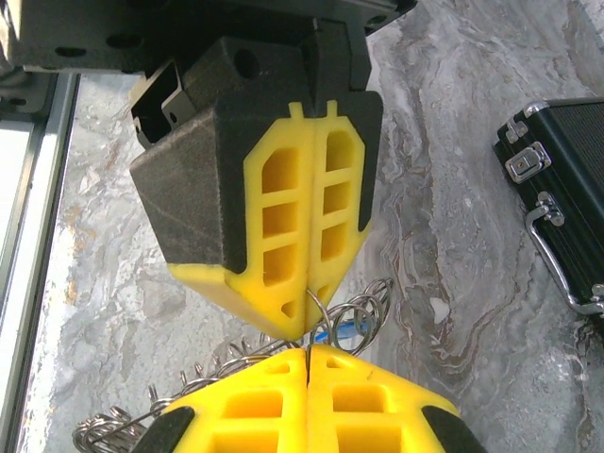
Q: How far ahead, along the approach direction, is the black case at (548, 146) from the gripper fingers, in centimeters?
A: 27.1 centimeters.
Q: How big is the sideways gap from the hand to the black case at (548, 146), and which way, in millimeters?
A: Right 230 millimeters.
